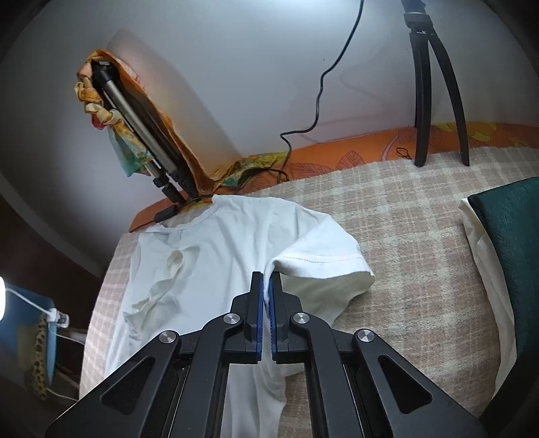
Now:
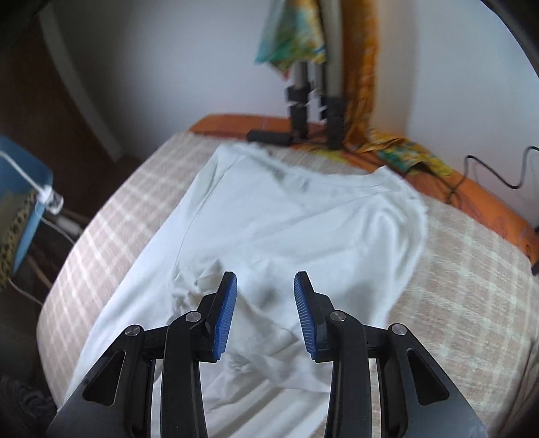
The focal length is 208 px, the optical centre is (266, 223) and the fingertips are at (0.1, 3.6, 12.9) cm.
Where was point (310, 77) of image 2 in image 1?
[159, 167]
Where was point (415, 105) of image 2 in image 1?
[227, 134]
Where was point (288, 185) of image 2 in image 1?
[170, 240]
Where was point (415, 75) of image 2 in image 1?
[211, 117]
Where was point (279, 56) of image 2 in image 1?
[135, 167]
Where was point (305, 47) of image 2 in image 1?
[139, 156]
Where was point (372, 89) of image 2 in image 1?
[188, 152]
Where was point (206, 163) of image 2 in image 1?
[135, 249]
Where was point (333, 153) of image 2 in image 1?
[199, 203]
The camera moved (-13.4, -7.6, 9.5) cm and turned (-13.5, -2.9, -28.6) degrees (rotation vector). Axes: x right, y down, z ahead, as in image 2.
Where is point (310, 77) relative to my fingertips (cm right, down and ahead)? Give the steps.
Same point in image 1: (159, 167)
Lens distortion: too large to triangulate
Estimated depth ≈ 19.1 cm
Right of the camera ≈ 5.1 cm
Down from the camera ≈ -16.7 cm
From the fingertips = (right, down, depth) − fingertips = (5.1, -16.7, 19.1) − (0.1, 3.6, 12.9) = (5.0, -20.3, 6.2) cm
Between the fingers? no
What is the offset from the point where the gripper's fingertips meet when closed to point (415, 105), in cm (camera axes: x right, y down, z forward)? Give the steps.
Same point in image 1: (227, 134)
Lens distortion: too large to triangulate
Estimated depth ≈ 17.0 cm
Right of the camera ≈ 17.8 cm
Down from the camera ≈ -14.2 cm
From the fingertips = (right, down, depth) − fingertips = (17.8, -14.2, 17.0) − (0.1, 3.6, 12.9) = (17.7, -17.8, 4.1) cm
Between the fingers? no
